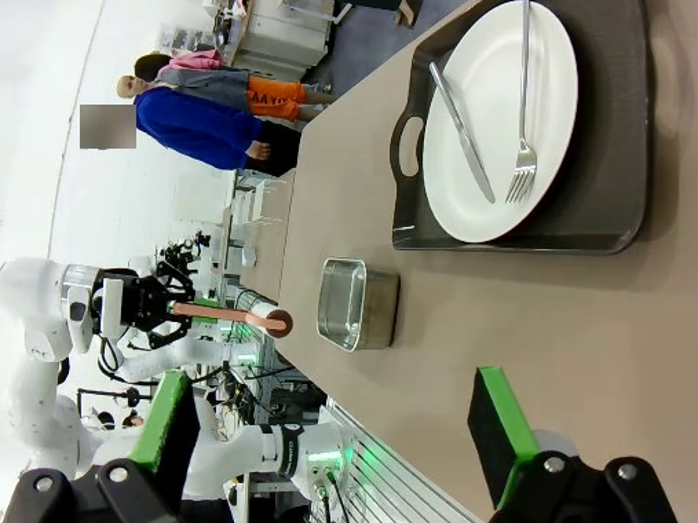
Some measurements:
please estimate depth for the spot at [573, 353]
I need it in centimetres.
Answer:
38cm.
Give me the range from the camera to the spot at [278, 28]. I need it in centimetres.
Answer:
370cm.
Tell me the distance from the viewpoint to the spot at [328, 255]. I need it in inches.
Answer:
38in.
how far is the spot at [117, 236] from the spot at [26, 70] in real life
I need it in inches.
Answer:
73in.
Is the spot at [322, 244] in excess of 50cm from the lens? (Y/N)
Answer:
Y.
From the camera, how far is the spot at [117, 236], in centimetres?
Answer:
430cm.
